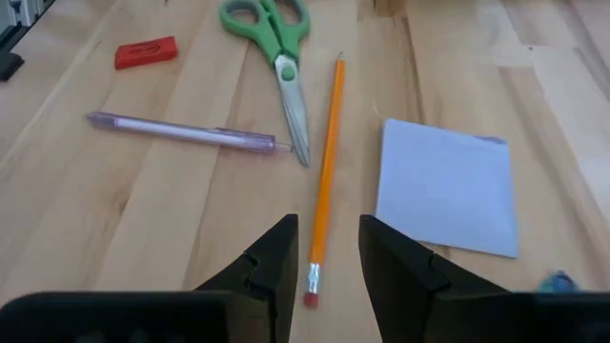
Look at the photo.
Query: What move in the plane normal to the approach direction makes the tool tip face the green-handled scissors at (276,36) head-on?
Result: Left by 3.3 cm / up by 7.4 cm.
Query: Which is more near to the fingers, the orange pencil at (322,208) or the red eraser at (145,52)?
Result: The orange pencil.
Query: How far forward along the gripper's axis does the green-handled scissors at (276,36) sit relative to the gripper's fingertips?
Result: About 19.2 cm.
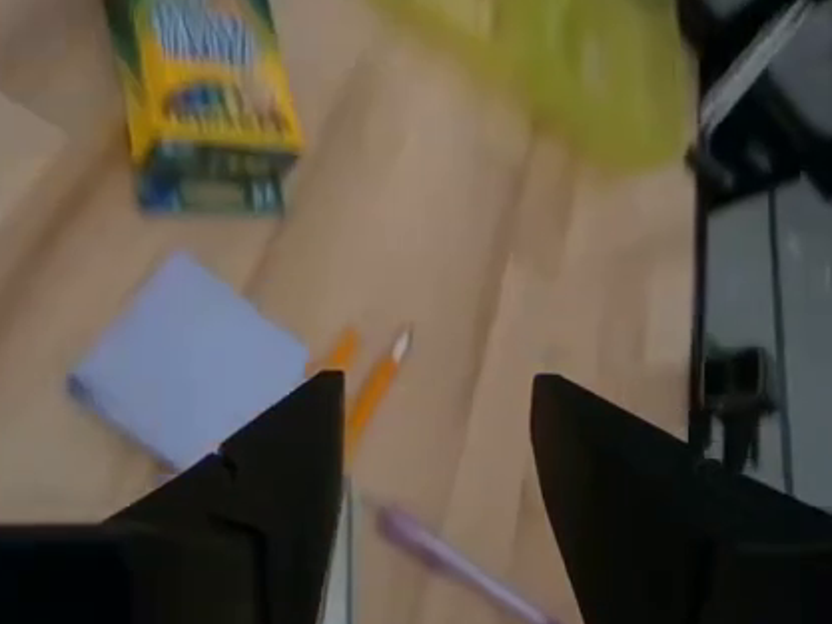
Query: What move in the plane normal to the approach direction makes the tool tip face the pinkish pen at (400,527) head-on?
Result: Left by 0.6 cm / down by 14.7 cm.
Query: How far forward along the gripper's axis does the pinkish pen at (400,527) sit relative to the gripper's fingertips?
Result: About 14.9 cm.
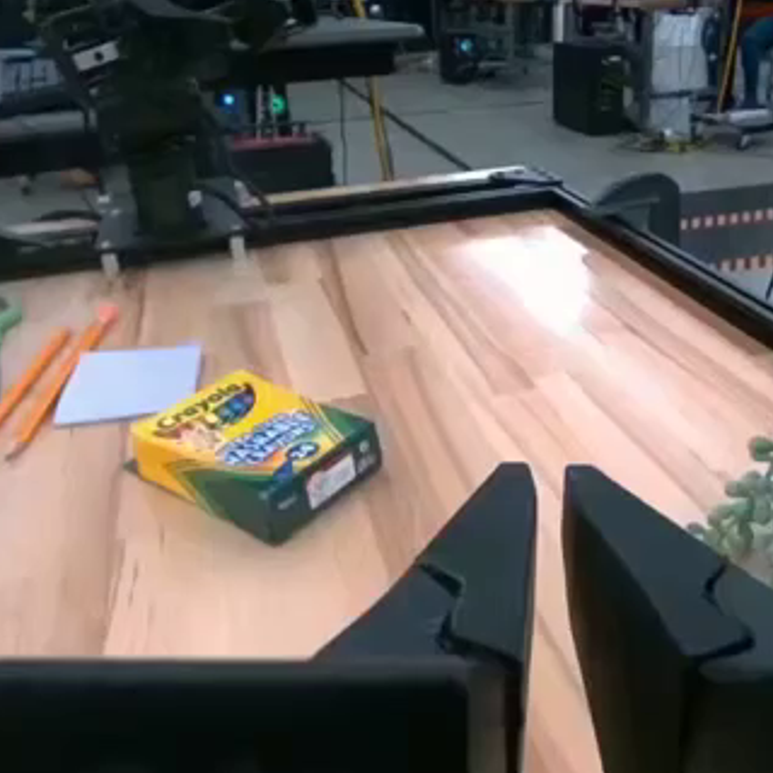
Query: How far forward along the gripper's axis does the crayon box at (257,452) sit relative to the gripper's fingertips?
Result: About 23.5 cm.
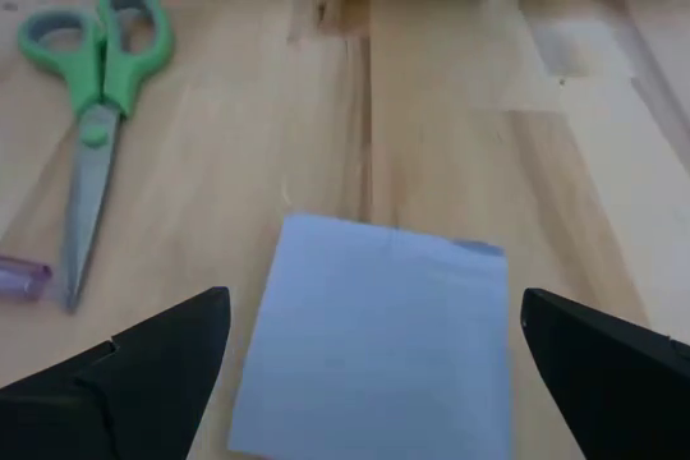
Query: How far forward along the gripper's axis does the green-handled scissors at (105,70) sit relative to the gripper's fingertips?
Result: About 12.6 cm.
